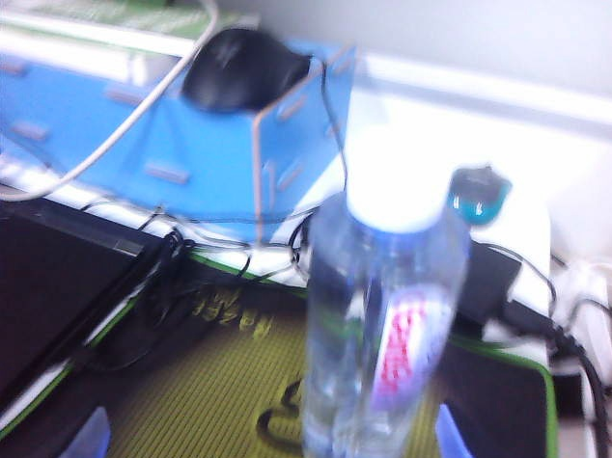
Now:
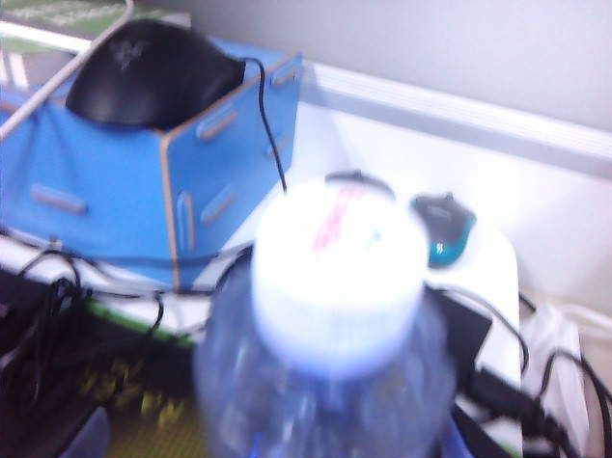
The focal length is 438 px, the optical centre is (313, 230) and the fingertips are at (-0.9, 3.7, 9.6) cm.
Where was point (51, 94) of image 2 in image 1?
[167, 88]
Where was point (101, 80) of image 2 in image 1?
[207, 76]
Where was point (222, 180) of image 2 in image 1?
[293, 154]
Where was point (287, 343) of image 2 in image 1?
[369, 220]
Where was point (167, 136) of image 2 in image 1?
[258, 116]
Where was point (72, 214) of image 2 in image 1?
[177, 184]
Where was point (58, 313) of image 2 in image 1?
[172, 258]
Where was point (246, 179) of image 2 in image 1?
[310, 154]
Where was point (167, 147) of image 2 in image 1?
[258, 125]
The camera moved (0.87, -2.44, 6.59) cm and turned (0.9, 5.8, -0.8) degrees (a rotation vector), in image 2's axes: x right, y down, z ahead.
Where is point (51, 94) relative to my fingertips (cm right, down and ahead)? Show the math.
Match in image 1: (167, 88)
Lens distortion: small
Without the rotation = (167, 88) rotated by (-0.9, -5.8, 0.8) degrees = (119, 88)
Shift in x = 119 - 51 = 68 px
Pixels from centre = 119 - 313 = -194 px
Depth = (focal length * move right - pixels from centre * move ahead) / shift = (438 * 0.87 - (-194) * 6.59) / 68 = (381.06 - (-1278.46)) / 68 = 1659.52 / 68 = 24.4 cm
Right of the camera = (x - centre x) * depth / focal length = (51 - 313) * 24.4 / 438 = -14.6 cm
Down from the camera = (y - centre y) * depth / focal length = (94 - 230) * 24.4 / 438 = -7.6 cm
Offset = (right, down, depth) - fingertips = (-14.6, -7.6, 24.4) - (-0.9, 3.7, 9.6) = (-13.7, -11.3, 14.8) cm
Is that point where the fingertips would close? no
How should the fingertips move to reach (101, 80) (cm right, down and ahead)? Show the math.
Match in image 1: (207, 76)
Lens distortion: small
Without the rotation = (207, 76) rotated by (-0.9, -5.8, 0.8) degrees = (162, 77)
Shift in x = 162 - 101 = 61 px
Pixels from centre = 162 - 313 = -151 px
Depth = (focal length * move right - pixels from centre * move ahead) / shift = (438 * 0.87 - (-151) * 6.59) / 61 = (381.06 - (-995.09)) / 61 = 1376.15 / 61 = 22.6 cm
Right of the camera = (x - centre x) * depth / focal length = (101 - 313) * 22.6 / 438 = -10.9 cm
Down from the camera = (y - centre y) * depth / focal length = (80 - 230) * 22.6 / 438 = -7.7 cm
Offset = (right, down, depth) - fingertips = (-10.9, -7.7, 22.6) - (-0.9, 3.7, 9.6) = (-10.0, -11.4, 13.0) cm
Is that point where the fingertips would close? no
